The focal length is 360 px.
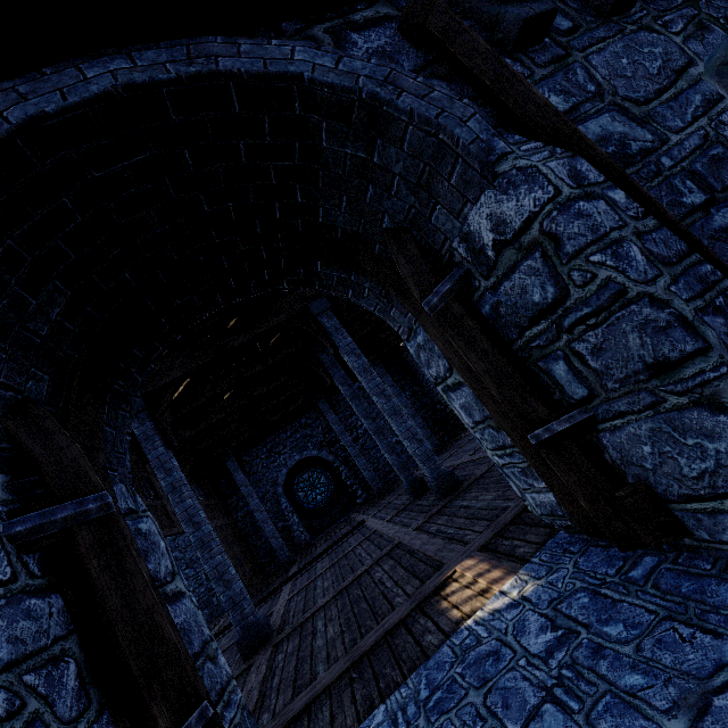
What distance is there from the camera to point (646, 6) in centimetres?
282

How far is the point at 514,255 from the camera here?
6.72 feet

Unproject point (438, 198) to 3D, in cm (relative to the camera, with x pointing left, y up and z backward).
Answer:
(-47, 104, -228)

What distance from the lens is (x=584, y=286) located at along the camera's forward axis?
1790 mm

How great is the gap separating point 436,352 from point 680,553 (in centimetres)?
212

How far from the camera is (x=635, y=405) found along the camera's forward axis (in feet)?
6.23

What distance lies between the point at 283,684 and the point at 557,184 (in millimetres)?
5729

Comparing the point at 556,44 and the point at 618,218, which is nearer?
the point at 618,218

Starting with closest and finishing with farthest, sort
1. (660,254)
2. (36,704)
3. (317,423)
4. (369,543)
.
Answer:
1. (36,704)
2. (660,254)
3. (369,543)
4. (317,423)

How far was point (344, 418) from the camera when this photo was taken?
64.4 ft

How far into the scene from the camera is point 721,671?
147 cm

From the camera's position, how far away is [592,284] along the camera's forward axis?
176 centimetres

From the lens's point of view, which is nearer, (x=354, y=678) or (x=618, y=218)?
(x=618, y=218)

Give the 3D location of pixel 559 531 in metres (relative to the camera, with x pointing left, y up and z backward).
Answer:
(-1.83, -1.57, -3.41)

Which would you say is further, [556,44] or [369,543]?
[369,543]

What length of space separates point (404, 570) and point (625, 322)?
4.83 metres

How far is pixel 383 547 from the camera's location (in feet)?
24.1

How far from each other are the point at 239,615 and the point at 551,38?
8.75 metres

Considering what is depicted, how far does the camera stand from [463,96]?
2180 millimetres

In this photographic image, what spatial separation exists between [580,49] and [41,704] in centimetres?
448

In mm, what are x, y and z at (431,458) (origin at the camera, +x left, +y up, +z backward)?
(-1496, -2100, -8047)

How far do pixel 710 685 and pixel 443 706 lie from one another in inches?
59.1

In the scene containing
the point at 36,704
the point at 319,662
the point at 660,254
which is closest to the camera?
the point at 36,704
